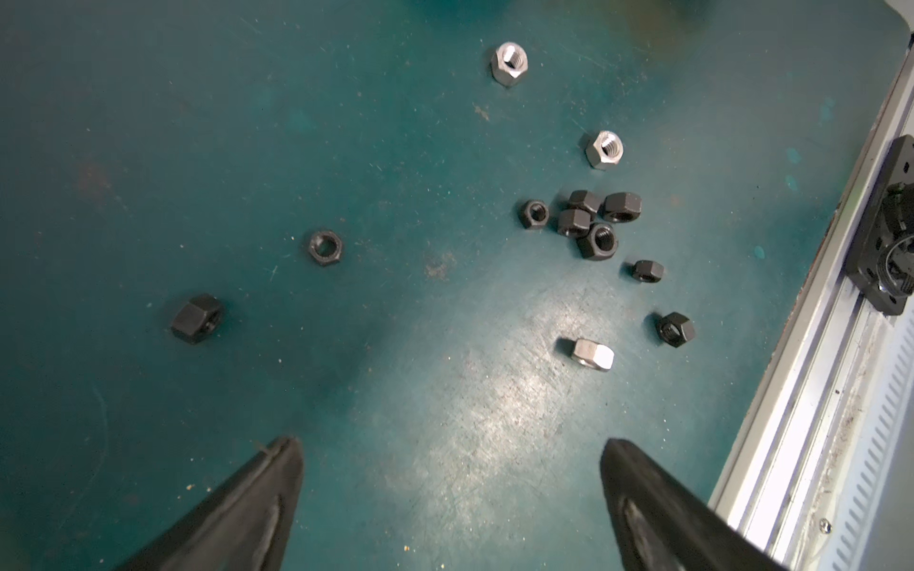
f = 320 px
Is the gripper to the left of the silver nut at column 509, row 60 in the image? Yes.
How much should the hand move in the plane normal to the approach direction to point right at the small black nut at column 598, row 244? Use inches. 4.2 right / 0.1 up
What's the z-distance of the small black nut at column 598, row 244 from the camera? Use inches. 9.2
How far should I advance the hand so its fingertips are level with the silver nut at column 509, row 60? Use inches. 8.5
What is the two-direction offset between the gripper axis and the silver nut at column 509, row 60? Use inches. 1.7 right / 4.5 up
